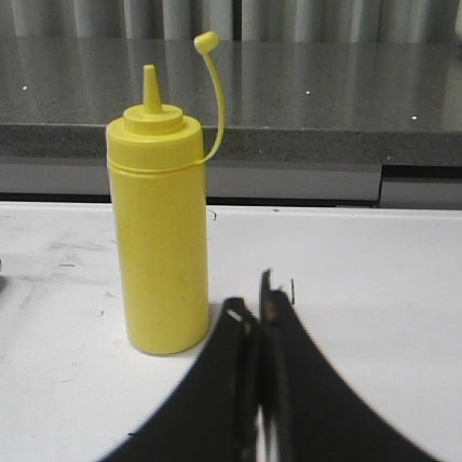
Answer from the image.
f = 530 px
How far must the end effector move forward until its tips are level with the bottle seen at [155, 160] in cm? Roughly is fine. 21 centimeters.
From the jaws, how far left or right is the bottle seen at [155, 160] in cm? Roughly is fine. 6 centimeters left.
